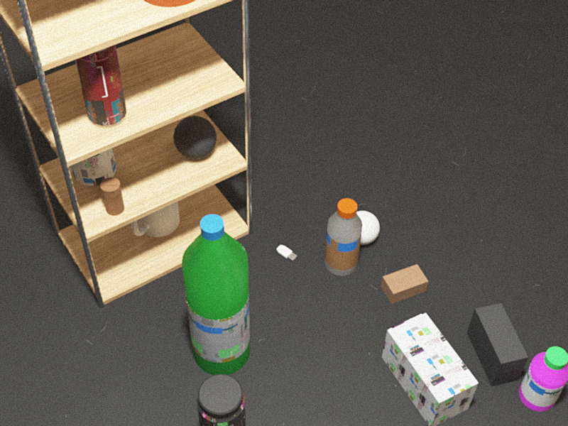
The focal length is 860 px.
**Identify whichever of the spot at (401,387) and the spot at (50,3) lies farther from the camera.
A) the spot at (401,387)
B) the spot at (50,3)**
A

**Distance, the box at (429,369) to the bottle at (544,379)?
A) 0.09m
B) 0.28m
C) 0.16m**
C

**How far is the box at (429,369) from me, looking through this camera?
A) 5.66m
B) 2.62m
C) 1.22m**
C

